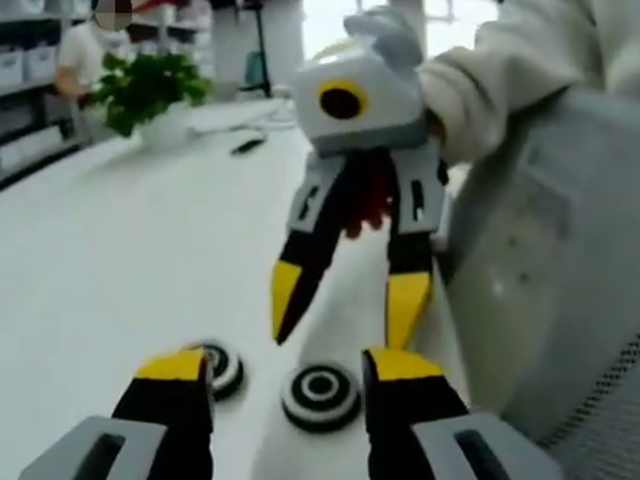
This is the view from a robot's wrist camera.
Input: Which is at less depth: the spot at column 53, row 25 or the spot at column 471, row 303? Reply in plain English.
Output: Of the spot at column 53, row 25 and the spot at column 471, row 303, the lower depth value goes to the spot at column 471, row 303.
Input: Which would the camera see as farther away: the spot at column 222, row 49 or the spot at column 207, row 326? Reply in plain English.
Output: Of the spot at column 222, row 49 and the spot at column 207, row 326, the one with the larger depth is the spot at column 222, row 49.
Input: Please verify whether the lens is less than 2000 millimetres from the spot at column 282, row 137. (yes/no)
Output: Yes.
